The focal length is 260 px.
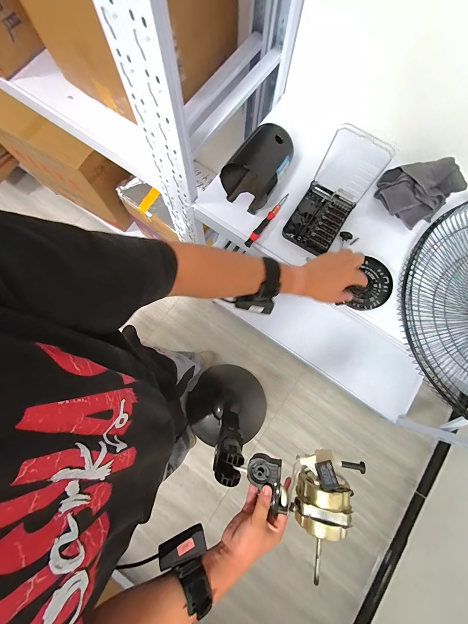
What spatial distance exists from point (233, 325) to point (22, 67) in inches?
48.97

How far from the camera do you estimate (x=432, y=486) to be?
1229 millimetres

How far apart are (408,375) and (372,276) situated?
0.856m

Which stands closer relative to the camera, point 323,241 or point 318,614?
point 323,241

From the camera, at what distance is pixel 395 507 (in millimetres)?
1267

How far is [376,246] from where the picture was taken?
600mm

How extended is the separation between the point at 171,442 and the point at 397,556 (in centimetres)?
143.4

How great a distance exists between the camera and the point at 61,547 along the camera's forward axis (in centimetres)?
21.6

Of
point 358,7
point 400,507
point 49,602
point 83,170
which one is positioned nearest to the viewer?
point 49,602

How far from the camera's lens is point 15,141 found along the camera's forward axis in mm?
1028

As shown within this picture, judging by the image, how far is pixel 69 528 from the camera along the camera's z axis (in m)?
0.227

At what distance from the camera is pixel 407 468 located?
1296 millimetres

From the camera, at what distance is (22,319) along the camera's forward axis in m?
0.177

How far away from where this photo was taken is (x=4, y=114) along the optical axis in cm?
106.0

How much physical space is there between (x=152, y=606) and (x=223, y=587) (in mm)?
98

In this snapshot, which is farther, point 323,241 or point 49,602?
point 323,241

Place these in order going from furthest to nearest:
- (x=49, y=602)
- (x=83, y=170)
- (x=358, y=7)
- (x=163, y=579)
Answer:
(x=83, y=170) > (x=358, y=7) > (x=163, y=579) > (x=49, y=602)

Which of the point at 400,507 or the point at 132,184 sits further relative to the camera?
the point at 400,507

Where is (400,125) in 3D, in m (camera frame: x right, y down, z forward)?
(0.388, -0.433, 0.604)

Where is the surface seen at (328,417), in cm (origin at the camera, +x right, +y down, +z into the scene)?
(48.7, 54.8, 134.6)

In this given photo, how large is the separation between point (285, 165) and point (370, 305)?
0.337 m

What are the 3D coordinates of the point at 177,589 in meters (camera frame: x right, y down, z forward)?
(-0.079, 0.392, 0.367)

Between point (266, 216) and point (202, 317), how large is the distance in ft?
3.182
